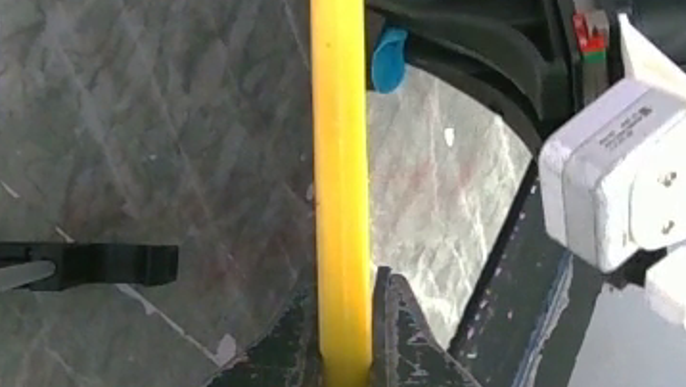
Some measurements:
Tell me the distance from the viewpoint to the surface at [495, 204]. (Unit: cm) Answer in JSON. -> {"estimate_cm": 47.8}
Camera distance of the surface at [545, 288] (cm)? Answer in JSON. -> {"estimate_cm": 51.7}
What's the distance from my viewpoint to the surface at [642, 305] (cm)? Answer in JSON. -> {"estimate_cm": 62.8}
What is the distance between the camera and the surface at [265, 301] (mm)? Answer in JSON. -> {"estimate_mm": 352}
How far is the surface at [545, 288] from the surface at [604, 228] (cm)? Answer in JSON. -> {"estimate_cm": 30.3}
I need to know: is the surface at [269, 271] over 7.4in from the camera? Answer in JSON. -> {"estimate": true}
